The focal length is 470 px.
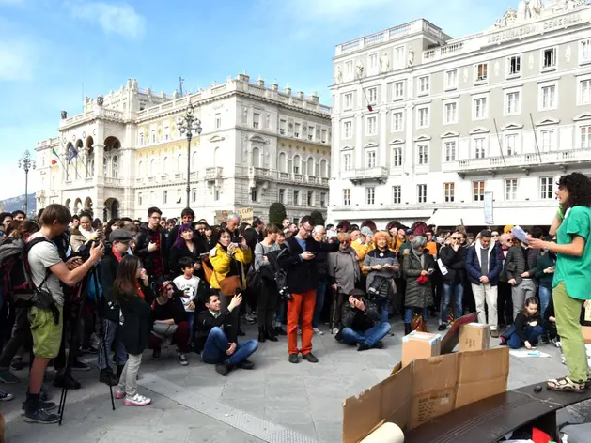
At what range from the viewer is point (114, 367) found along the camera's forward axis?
682 cm

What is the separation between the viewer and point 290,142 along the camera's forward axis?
173ft

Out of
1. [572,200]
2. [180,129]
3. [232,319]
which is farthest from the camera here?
[180,129]

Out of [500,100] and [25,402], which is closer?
[25,402]

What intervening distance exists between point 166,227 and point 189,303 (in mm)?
6972

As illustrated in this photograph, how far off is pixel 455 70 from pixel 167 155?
32902 mm

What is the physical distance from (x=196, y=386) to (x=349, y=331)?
2.99 meters

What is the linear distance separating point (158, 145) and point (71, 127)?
16072 millimetres

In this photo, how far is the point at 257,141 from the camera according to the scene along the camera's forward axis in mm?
49097

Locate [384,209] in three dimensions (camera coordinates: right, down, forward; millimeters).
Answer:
(7394, -975, 39211)

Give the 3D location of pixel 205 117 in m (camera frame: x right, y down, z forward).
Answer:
(-9.52, -10.95, 49.95)

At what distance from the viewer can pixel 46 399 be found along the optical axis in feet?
17.5

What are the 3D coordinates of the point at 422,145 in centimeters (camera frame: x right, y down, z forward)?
(1004, -599, 3746)

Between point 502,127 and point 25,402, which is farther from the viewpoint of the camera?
point 502,127

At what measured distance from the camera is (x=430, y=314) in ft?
38.6

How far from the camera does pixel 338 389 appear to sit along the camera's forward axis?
5.93 meters

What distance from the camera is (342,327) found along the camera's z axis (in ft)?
27.0

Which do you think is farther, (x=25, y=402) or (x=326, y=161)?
(x=326, y=161)

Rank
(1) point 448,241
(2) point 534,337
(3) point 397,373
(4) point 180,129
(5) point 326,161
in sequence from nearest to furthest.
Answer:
(3) point 397,373
(2) point 534,337
(1) point 448,241
(4) point 180,129
(5) point 326,161

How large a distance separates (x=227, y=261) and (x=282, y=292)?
105 centimetres

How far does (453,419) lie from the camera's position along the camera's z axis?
3569 millimetres

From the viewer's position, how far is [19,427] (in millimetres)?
4659

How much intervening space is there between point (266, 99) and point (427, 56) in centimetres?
1807
